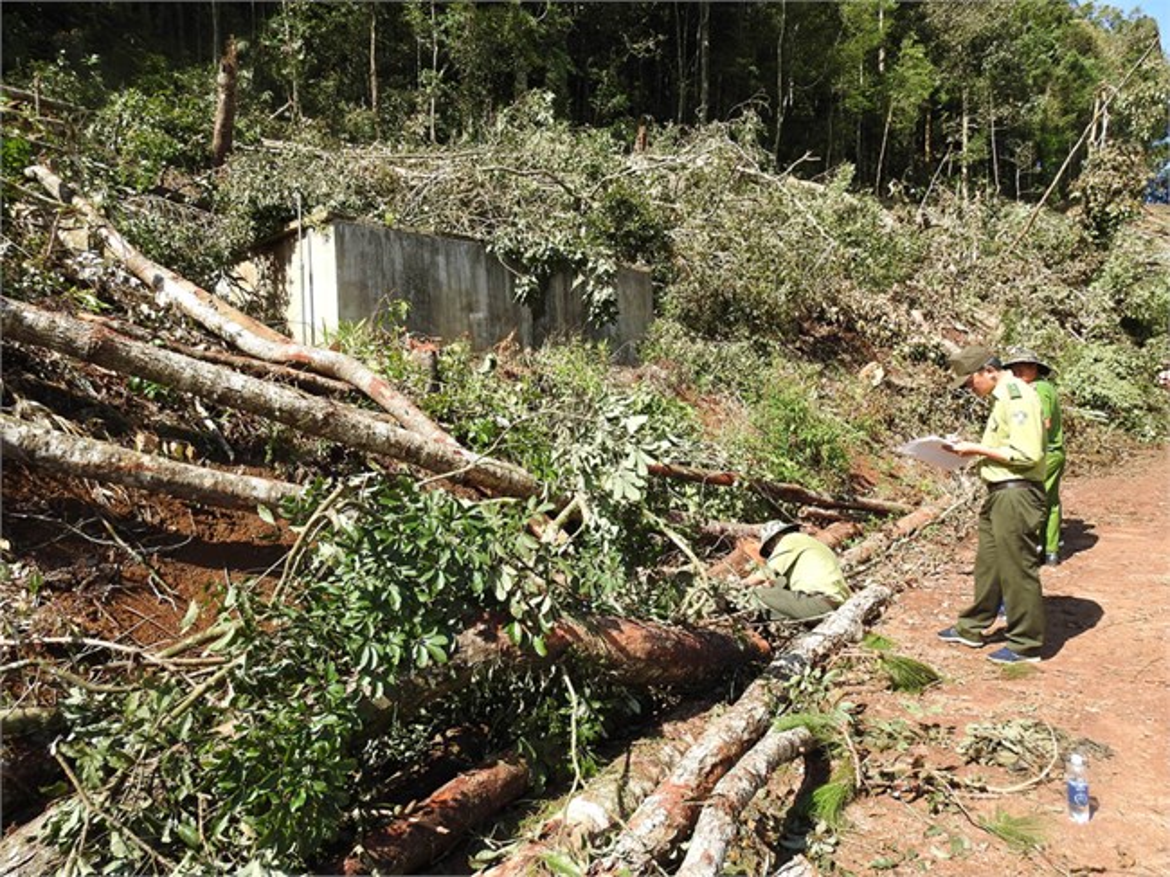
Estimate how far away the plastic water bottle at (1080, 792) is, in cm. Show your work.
Opposite edges: (1076, 752), (1080, 824)
Actual span: about 28.6 cm
Span in the image = sqrt((1080 - 1076)^2 + (824 - 752)^2) = 72 px
Focal length: about 770 px
Distance from the camera = focal length * actual span / span in the image = 770 * 28.6 / 72 = 305.9 cm
